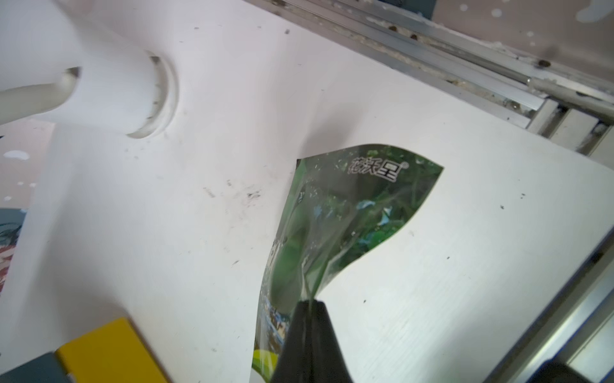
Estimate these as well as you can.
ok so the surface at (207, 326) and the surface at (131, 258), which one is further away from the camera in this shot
surface at (131, 258)
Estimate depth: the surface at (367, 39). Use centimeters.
24.1
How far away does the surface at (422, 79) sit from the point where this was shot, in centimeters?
20.9
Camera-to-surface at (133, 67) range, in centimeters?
24.8
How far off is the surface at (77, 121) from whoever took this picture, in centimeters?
23.4
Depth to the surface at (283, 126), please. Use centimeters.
25.2
